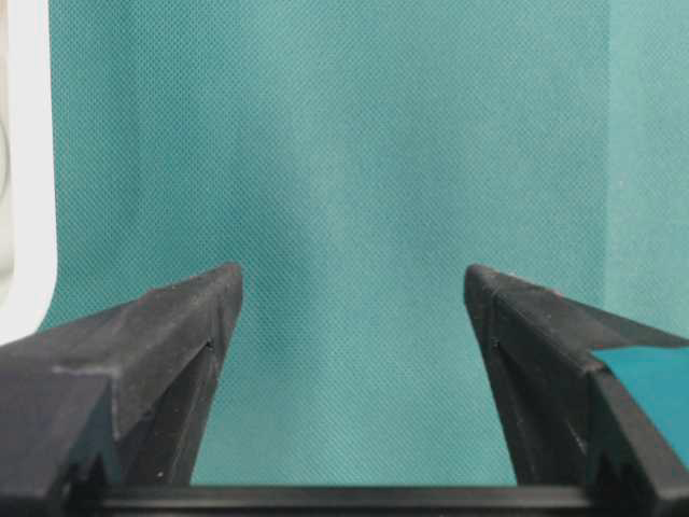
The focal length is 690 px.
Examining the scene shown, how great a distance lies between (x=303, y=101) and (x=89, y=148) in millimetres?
70

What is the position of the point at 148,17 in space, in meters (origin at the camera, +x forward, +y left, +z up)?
(0.219, 0.059, 0.076)

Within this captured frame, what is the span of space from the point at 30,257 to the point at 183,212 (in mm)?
53

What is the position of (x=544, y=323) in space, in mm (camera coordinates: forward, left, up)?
(114, -35, -12)

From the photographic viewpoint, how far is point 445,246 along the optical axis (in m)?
0.22

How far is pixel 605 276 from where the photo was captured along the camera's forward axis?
0.22 m

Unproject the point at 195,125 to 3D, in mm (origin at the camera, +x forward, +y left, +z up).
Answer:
(219, 44, 41)

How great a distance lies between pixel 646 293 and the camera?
8.67 inches

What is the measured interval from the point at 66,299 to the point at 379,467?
114mm

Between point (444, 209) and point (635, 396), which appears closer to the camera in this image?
point (635, 396)

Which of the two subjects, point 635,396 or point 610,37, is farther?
point 610,37

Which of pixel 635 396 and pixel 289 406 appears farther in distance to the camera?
pixel 289 406

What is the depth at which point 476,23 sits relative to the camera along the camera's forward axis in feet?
0.72

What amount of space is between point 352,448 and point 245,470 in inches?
1.37

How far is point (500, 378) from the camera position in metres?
0.14

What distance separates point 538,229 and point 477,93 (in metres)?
0.05

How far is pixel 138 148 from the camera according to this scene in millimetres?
219

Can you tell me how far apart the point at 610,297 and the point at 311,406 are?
0.336 ft

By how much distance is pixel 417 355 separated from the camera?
0.22 meters

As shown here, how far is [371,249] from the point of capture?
0.22m

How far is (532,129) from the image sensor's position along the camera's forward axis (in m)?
0.22
